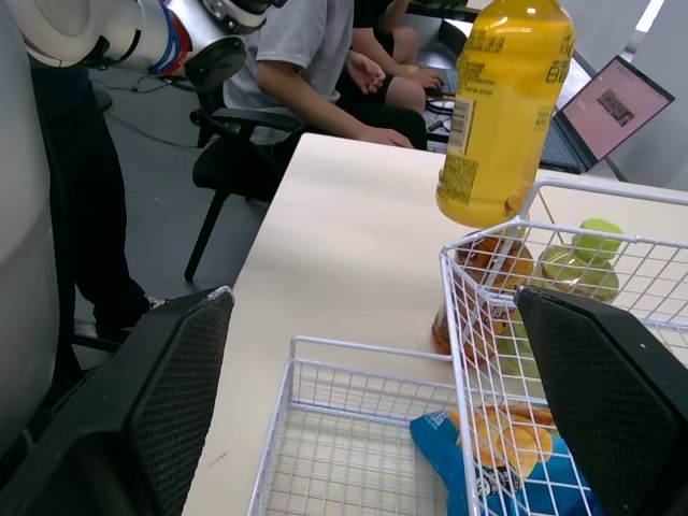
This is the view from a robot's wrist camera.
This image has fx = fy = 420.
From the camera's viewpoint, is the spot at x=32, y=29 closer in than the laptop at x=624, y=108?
Yep.
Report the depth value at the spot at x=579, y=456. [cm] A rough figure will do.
8 centimetres.
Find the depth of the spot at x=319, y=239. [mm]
512 millimetres.
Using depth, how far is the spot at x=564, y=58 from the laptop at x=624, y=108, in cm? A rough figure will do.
95 centimetres.
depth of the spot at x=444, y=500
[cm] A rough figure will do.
30 centimetres.
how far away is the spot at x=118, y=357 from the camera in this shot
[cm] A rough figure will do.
7 centimetres.
